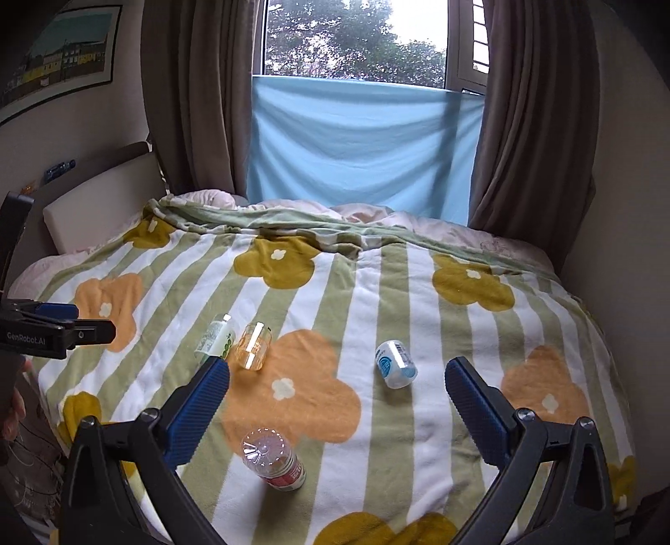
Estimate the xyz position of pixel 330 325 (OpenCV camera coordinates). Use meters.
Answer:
(-0.010, 0.084, 0.547)

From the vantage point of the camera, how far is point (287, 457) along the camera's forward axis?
0.243 meters

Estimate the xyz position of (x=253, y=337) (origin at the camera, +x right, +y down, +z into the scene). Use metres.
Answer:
(-0.150, 0.094, 0.451)

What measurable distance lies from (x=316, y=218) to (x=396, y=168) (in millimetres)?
509

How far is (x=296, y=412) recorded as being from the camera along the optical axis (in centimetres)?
39.3

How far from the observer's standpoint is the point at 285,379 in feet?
1.463

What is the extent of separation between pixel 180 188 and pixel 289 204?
0.637m

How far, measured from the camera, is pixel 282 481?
0.828 feet

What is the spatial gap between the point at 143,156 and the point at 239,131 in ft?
1.660

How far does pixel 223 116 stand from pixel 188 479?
3.951 feet

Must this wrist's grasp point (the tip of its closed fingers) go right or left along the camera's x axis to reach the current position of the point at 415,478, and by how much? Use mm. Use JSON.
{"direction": "right", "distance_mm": 122}

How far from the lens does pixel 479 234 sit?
0.870 meters

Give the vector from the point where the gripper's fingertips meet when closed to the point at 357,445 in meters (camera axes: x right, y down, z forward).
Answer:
(0.034, 0.211, 0.215)

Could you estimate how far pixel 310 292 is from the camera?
0.621 metres

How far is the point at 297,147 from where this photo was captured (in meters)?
1.031

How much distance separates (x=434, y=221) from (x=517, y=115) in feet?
1.872

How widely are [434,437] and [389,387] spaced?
4.91 inches

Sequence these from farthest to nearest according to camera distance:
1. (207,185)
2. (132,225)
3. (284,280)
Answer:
(207,185) > (132,225) > (284,280)

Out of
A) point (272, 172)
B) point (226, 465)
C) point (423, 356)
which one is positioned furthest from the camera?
point (272, 172)

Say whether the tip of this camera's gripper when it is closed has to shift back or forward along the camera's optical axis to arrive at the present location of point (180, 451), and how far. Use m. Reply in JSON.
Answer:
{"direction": "back", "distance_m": 0.067}

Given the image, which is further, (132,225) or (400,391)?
(132,225)

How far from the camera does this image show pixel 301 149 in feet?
3.391

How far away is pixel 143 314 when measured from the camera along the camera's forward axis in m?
0.524

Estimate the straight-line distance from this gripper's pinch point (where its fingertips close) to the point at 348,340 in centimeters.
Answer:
39.7

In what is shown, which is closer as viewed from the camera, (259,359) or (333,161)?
(259,359)

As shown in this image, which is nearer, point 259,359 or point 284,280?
point 259,359

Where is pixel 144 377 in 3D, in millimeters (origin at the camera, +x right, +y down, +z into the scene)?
(-399, 191, 403)
